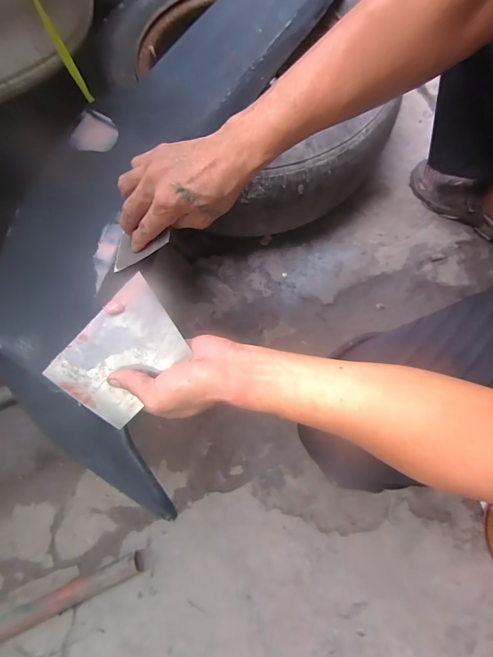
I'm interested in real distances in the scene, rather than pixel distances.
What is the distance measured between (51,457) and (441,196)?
0.922 m

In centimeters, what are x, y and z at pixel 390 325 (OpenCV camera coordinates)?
(29.7, -0.7, 63.7)

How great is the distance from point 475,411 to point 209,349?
0.222 meters

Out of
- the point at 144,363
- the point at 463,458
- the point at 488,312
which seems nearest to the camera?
the point at 463,458

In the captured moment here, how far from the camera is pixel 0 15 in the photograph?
33.2 centimetres

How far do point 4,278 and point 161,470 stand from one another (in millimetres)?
407

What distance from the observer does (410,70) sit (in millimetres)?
265

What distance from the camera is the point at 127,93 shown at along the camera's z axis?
0.463 m

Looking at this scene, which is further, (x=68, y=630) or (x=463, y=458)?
(x=68, y=630)

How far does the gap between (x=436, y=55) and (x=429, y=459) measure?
0.329 m

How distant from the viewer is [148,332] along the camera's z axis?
312 mm

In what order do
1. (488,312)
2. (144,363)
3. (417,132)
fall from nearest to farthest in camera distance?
(144,363) < (488,312) < (417,132)

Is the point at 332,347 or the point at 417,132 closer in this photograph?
the point at 332,347

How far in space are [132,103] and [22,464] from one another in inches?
25.22

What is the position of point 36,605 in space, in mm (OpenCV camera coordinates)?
(-341, 450, 503)

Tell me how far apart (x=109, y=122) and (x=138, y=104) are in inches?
2.68

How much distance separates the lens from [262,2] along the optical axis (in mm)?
541

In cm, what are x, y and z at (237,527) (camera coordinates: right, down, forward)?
(-1.7, 35.0, 54.3)

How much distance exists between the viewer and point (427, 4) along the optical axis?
0.235m

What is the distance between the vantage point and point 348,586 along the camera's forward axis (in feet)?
1.736

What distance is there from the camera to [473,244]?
0.629 meters

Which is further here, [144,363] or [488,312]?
[488,312]

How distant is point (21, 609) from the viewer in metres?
0.504
